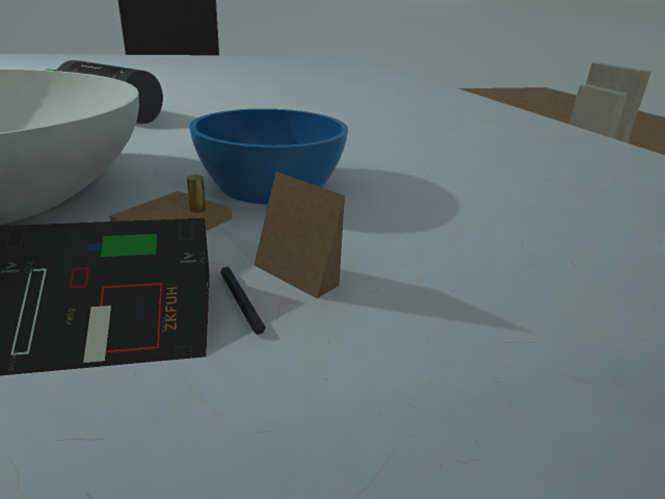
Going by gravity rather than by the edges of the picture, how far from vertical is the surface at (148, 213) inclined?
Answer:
90 degrees
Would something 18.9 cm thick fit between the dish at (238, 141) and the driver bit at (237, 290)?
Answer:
no
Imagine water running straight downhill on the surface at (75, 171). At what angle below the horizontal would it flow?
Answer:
55 degrees
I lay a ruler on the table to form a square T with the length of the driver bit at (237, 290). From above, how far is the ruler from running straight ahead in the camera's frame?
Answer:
63 degrees
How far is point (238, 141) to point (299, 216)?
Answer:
19.9 cm
